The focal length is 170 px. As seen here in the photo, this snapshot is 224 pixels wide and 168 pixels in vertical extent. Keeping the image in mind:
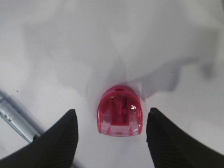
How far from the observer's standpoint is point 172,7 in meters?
0.129

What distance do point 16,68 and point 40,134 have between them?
0.208 ft

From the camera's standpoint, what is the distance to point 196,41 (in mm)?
133

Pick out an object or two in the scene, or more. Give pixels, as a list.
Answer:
- red see-through pencil sharpener [119, 116]

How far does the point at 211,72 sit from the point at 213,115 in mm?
38

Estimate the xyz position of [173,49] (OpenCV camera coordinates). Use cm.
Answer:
(4.7, -2.2, 13.6)

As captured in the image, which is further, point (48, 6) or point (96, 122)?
point (96, 122)

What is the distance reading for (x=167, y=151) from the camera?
0.271 feet

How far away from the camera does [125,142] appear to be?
0.159 meters

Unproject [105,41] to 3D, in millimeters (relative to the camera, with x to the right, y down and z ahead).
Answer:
(-6, -28, 138)

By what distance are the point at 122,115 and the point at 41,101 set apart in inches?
2.91

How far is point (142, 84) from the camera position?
0.144 meters

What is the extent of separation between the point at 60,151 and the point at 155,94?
0.089 m

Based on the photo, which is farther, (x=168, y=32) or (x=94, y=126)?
(x=94, y=126)

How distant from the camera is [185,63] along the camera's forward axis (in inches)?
5.41

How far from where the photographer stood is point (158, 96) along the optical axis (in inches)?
5.73

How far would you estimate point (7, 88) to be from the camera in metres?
0.154

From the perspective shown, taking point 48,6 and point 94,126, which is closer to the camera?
point 48,6
